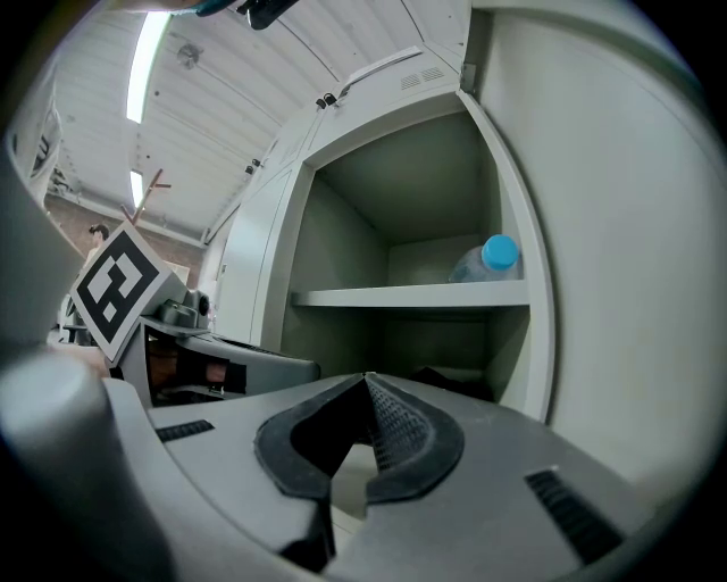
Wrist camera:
> Could you figure out which of pixel 483,371 and pixel 474,177 is farther away?
Pixel 483,371
> What distance separates pixel 317,268 from the camera?
30.4 cm
> Tell me if pixel 334,233 is beyond 20 cm from the camera.
Yep
> Please compare pixel 309,230 and pixel 291,307 and say which is nearer to the camera.
Pixel 291,307
> What distance separates pixel 308,350 from the camera?
26.9 cm
